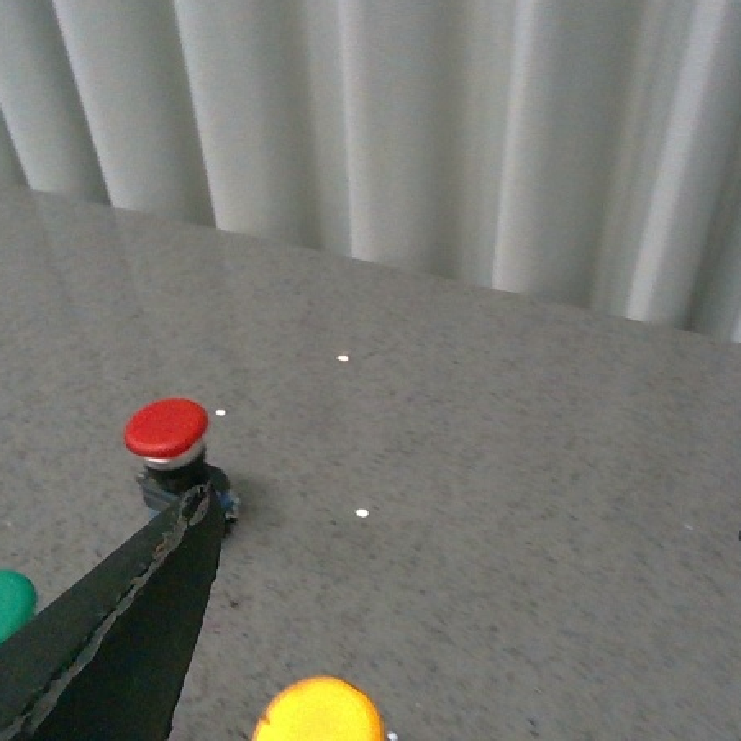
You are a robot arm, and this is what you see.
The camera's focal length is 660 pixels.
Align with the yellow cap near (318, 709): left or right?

left

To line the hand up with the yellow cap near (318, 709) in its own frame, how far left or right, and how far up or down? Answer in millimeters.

Go 37 millimeters to the left and 127 millimeters down.

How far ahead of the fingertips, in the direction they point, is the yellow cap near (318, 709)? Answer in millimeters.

About 44 millimeters, forward only.

